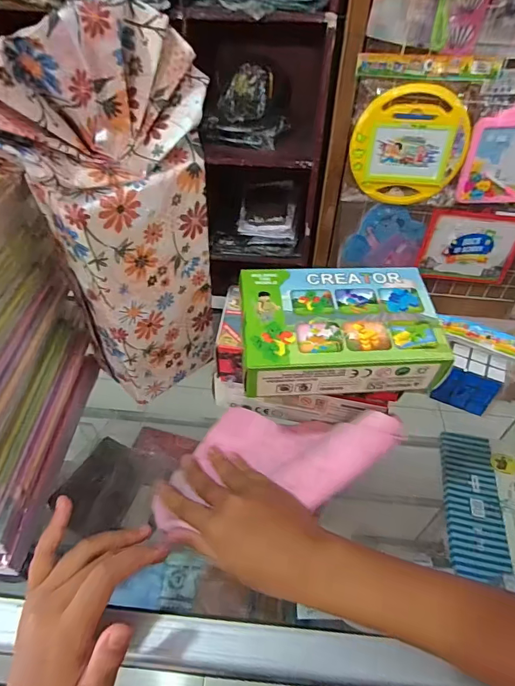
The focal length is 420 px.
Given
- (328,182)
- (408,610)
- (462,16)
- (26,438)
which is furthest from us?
(328,182)

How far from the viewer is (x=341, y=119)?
1106 millimetres

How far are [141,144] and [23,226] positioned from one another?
108 mm

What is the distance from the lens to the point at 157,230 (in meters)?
0.304

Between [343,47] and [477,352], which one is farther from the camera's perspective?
[343,47]

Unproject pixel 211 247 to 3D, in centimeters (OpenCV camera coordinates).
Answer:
(-15.1, -31.2, 141.0)

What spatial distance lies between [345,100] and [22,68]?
40.25 inches

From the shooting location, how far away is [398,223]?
124.7cm

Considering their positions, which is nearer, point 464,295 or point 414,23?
point 414,23

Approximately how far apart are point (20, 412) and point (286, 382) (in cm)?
20.1

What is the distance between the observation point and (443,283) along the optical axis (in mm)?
1389

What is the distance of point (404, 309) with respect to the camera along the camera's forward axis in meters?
0.321

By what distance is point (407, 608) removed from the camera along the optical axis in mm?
270

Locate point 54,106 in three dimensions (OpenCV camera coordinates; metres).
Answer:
(-0.117, -0.136, 0.251)

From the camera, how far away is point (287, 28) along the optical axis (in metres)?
1.215

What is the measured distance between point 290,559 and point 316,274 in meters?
0.215

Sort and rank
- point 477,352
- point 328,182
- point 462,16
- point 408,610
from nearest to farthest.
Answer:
1. point 408,610
2. point 477,352
3. point 462,16
4. point 328,182

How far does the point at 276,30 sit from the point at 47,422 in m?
1.287

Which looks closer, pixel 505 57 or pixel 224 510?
pixel 224 510

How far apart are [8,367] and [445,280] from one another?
1356 mm

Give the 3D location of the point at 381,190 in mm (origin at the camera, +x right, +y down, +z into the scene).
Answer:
(343, -419, 1181)

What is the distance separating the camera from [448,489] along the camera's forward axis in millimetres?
593

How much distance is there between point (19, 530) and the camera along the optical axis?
31.2 centimetres
